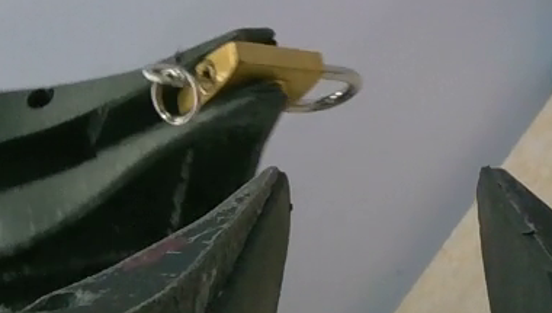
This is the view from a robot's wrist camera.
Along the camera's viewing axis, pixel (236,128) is 19.8 cm out.
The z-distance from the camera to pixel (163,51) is 75.8 cm.
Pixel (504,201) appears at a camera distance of 11.3 cm.
